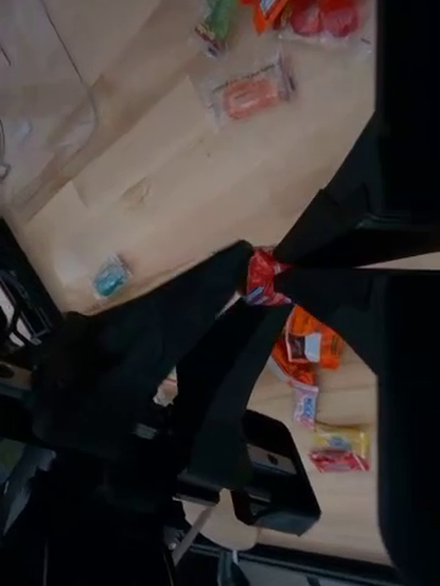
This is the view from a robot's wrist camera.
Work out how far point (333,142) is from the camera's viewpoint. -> 27.7 centimetres
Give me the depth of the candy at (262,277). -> 11.3 centimetres
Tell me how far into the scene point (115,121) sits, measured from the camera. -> 37.1 centimetres
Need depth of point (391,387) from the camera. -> 3.4 centimetres
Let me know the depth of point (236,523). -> 47.7 centimetres
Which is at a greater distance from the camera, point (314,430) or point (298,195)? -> point (314,430)
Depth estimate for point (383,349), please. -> 3.5 centimetres
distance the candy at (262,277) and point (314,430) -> 32.0 centimetres
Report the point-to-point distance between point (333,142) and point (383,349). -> 27.3 centimetres
